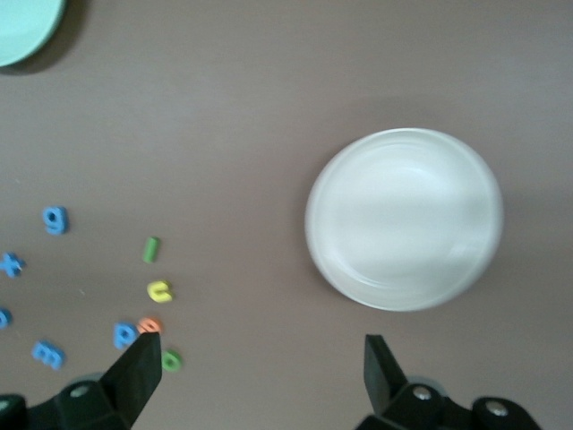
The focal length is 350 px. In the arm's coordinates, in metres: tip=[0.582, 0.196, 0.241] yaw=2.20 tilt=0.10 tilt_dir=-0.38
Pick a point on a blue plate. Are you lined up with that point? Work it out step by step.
Blue plate: at (29, 21)
Going straight down, the gripper lands at: (295, 232)
Gap right in the picture: about -0.285 m
Gap up in the picture: about 0.235 m
Picture right, in the arm's axes = (cos(yaw), sin(yaw)) = (cos(2.20), sin(2.20)) = (-0.589, 0.808)
Picture up, in the arm's axes = (-sin(yaw), cos(yaw)) = (-0.808, -0.589)
Move = gap right * picture right + gap up * picture up = -0.285 * (-0.589, 0.808) + 0.235 * (-0.808, -0.589) = (-0.022, -0.369) m
Goal = tip + move = (0.582, 0.196) + (-0.022, -0.369) = (0.560, -0.173) m
Length of the move = sqrt((-0.022)^2 + (-0.369)^2) = 0.370 m
Lined up (within 0.02 m)? 0.370 >= 0.02, so no
